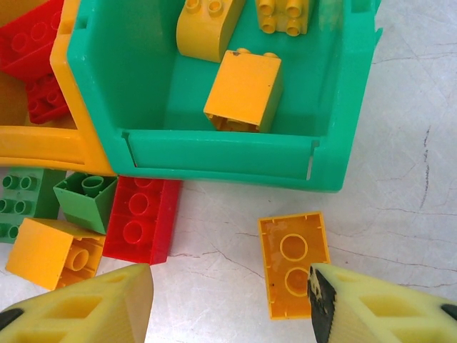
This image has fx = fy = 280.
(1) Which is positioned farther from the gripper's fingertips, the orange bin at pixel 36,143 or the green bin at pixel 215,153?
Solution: orange bin
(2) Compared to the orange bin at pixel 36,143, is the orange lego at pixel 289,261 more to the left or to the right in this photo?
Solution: right
